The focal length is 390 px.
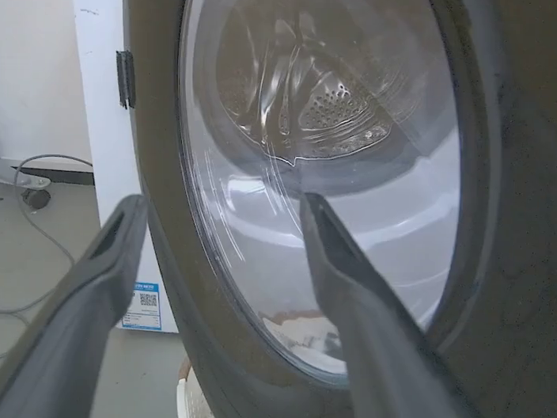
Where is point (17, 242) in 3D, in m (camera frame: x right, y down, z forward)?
(-0.627, 0.084, 0.862)

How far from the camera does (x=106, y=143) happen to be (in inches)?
18.40

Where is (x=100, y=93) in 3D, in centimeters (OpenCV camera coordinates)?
(-21.3, -13.8, 43.1)

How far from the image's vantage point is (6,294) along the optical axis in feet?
2.383

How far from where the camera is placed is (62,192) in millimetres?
1052

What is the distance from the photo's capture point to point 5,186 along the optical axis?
104.2cm

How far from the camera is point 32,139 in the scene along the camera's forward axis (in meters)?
1.009

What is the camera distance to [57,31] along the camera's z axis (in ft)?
2.812

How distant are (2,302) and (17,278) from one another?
0.068 meters

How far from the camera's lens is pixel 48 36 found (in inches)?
33.93

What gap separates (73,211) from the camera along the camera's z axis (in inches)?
38.51

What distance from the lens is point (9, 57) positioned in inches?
34.71

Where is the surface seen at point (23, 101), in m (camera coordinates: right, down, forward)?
(-0.688, -0.287, 0.947)
